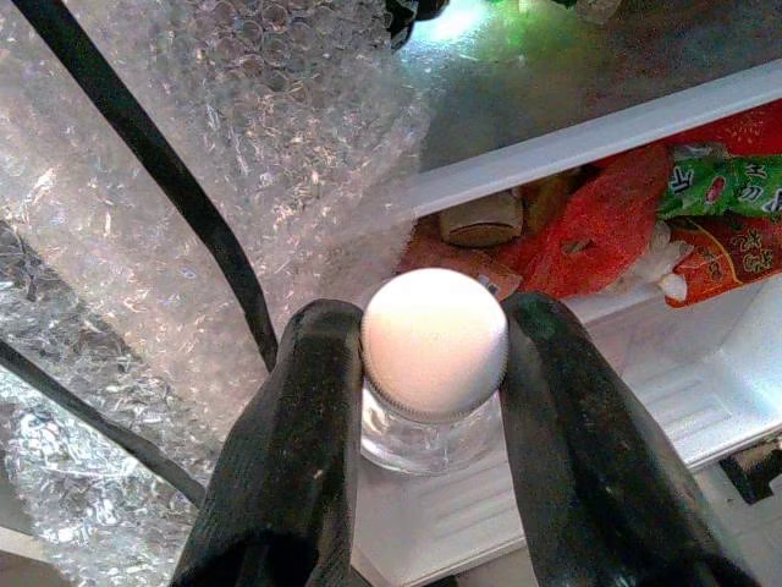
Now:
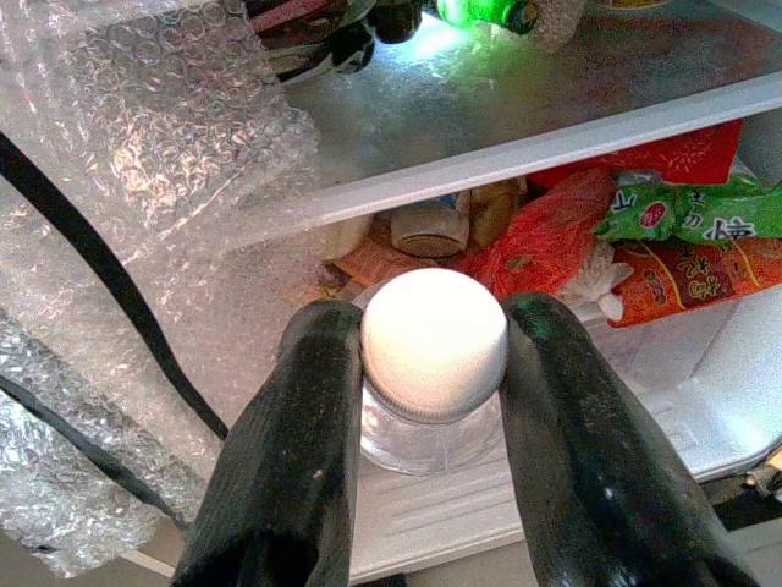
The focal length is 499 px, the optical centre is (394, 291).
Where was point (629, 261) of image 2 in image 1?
[686, 238]
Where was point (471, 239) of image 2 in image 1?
[525, 225]
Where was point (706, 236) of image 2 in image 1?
[766, 208]
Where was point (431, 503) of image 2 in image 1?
[475, 500]
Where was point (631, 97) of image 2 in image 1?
[700, 67]
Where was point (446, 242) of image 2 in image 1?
[499, 230]
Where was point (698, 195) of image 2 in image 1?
[757, 166]
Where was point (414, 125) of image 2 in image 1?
[475, 106]
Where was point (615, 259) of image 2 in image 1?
[672, 238]
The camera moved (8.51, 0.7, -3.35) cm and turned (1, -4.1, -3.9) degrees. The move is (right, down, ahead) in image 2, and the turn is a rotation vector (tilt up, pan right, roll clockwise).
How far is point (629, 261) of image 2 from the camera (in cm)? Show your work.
Match in image 1: (686, 238)
Lens distortion: small
Corrected for the turn = (686, 238) rotated by (-1, 4.1, 3.9) degrees = (738, 267)
Shift in x = 738 - 629 = 109 px
Pixels from centre = 738 - 394 = 344 px
Depth = (focal length · move right - pixels from centre · move ahead) / shift = (499 · 8.51 - 344 · (-3.35)) / 109 = (4246.49 - (-1152.4)) / 109 = 5398.89 / 109 = 49.5 cm
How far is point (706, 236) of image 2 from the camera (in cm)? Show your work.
Match in image 1: (766, 208)
Lens distortion: small
Corrected for the turn = (766, 208) rotated by (-1, 4.1, 3.9) degrees = (829, 240)
Shift in x = 829 - 706 = 123 px
Pixels from centre = 829 - 394 = 435 px
Depth = (focal length · move right - pixels from centre · move ahead) / shift = (499 · 8.51 - 435 · (-3.35)) / 123 = (4246.49 - (-1457.25)) / 123 = 5703.74 / 123 = 46.4 cm
